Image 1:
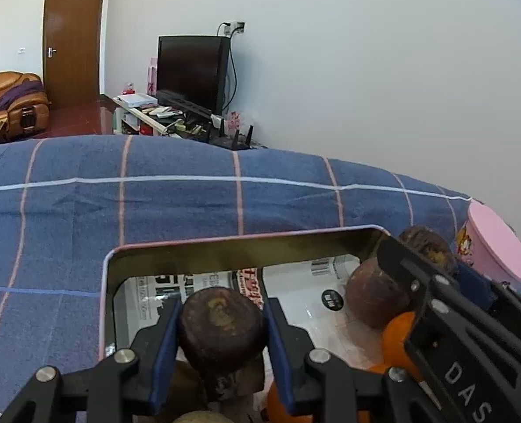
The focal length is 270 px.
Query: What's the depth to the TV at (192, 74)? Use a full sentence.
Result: From where the picture was taken, the TV at (192, 74) is about 142 centimetres away.
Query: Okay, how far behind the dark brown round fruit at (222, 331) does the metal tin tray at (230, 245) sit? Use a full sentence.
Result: From the camera, the metal tin tray at (230, 245) is more distant than the dark brown round fruit at (222, 331) by 7 centimetres.
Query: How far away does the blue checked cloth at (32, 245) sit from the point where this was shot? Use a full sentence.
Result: Seen from the camera, the blue checked cloth at (32, 245) lies at a depth of 15 centimetres.
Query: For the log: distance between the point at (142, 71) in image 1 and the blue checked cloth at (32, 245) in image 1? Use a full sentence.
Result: Taking depth into account, the point at (142, 71) in image 1 and the blue checked cloth at (32, 245) in image 1 are 267 centimetres apart.
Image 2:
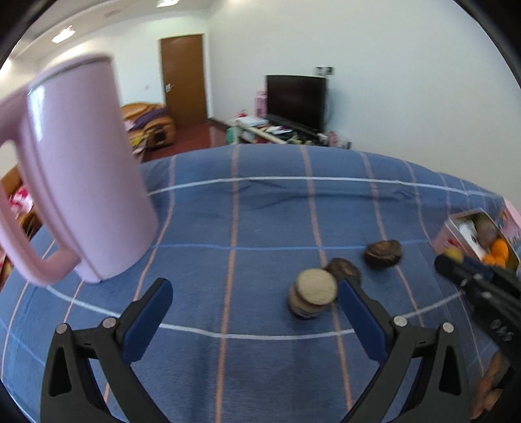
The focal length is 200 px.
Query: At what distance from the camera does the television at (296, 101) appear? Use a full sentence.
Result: From the lens, the television at (296, 101) is about 140 centimetres away.
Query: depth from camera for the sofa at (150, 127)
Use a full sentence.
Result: The camera is separated from the sofa at (150, 127) by 241 centimetres.
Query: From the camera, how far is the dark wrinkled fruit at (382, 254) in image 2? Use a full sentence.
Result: Relative to the camera, the dark wrinkled fruit at (382, 254) in image 2 sits at a depth of 16 centimetres.
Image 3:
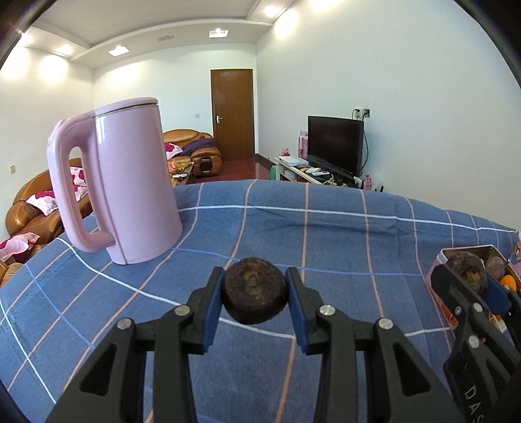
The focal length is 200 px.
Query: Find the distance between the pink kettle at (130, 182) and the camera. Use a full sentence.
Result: Along the camera's viewing axis, the pink kettle at (130, 182) is 20 centimetres out.
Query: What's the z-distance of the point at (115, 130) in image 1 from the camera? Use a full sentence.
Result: The range from the camera to the point at (115, 130) in image 1 is 206 centimetres.
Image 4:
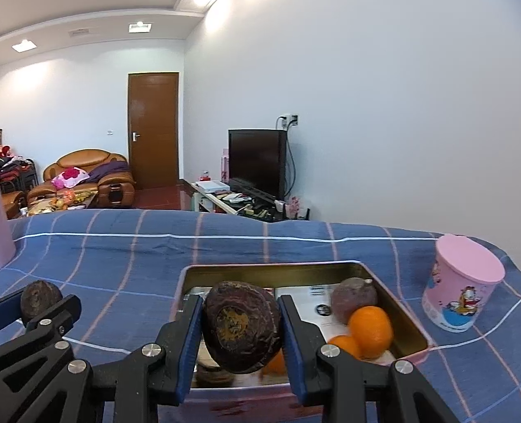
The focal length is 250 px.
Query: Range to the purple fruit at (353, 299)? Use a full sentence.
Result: Measured from the camera, the purple fruit at (353, 299) is 22 centimetres away.
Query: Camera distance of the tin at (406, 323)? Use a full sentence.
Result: The depth of the tin at (406, 323) is 18 centimetres.
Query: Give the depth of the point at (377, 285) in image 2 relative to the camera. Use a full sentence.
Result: Along the camera's viewing axis, the point at (377, 285) in image 2 is 16 centimetres out.
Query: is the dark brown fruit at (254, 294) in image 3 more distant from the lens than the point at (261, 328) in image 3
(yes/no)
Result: no
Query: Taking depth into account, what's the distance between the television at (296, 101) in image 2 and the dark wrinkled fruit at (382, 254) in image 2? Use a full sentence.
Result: As the crow flies, the television at (296, 101) in image 2 to the dark wrinkled fruit at (382, 254) in image 2 is 163 centimetres.
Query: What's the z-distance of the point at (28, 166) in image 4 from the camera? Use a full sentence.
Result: The point at (28, 166) in image 4 appears at a camera distance of 262 centimetres.
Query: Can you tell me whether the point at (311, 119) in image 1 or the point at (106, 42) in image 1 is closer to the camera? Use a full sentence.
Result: In the depth comparison of the point at (311, 119) in image 1 and the point at (106, 42) in image 1, the closer one is the point at (311, 119) in image 1.
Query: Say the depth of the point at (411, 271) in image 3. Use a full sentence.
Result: The depth of the point at (411, 271) in image 3 is 20 centimetres.
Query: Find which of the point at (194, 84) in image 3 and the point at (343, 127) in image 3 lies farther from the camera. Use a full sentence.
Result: As for the point at (194, 84) in image 3 and the point at (343, 127) in image 3, the farther away is the point at (194, 84) in image 3.
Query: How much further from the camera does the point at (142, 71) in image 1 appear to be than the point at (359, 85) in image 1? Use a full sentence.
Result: From the viewpoint, the point at (142, 71) in image 1 is farther than the point at (359, 85) in image 1 by approximately 127 centimetres.
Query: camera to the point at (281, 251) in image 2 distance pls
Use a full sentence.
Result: The point at (281, 251) in image 2 has a depth from the camera of 20 centimetres.
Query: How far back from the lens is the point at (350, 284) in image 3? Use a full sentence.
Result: The distance from the camera to the point at (350, 284) in image 3 comes out to 20 centimetres.
